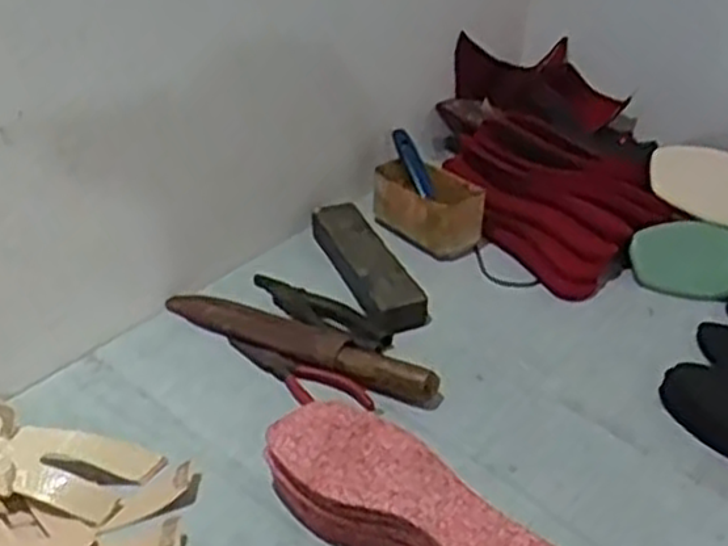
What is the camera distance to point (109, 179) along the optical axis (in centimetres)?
85.3

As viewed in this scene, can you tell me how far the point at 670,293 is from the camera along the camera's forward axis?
3.220 feet

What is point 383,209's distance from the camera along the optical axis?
3.453 ft

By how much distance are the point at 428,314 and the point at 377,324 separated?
5.5 cm

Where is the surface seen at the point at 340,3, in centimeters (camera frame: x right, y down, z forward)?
(-2.9, -33.5, 116.2)

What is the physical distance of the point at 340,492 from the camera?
2.189 ft

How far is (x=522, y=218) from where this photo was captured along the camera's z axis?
1.037 meters

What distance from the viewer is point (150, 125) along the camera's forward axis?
0.880 metres

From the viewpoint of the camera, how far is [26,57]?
2.293 ft

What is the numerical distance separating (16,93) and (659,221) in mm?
637

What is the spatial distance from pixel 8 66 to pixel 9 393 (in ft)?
0.935

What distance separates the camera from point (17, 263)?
0.787 m

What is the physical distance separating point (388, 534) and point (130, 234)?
0.412 metres

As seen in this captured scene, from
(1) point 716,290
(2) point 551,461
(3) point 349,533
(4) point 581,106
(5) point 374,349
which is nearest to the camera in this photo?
(3) point 349,533

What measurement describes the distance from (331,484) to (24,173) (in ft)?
1.156

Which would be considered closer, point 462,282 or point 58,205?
point 58,205

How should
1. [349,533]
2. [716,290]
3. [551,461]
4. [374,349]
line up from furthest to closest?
[716,290] > [374,349] > [551,461] > [349,533]

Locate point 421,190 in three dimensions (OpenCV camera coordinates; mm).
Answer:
(64, -91, 1035)

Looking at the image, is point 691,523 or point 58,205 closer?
point 691,523

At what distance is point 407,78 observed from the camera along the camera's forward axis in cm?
114.9

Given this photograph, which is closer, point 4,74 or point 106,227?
point 4,74

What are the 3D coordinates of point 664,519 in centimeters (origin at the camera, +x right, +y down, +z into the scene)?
(23.2, 19.0, 71.9)

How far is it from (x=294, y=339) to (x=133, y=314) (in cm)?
19.0
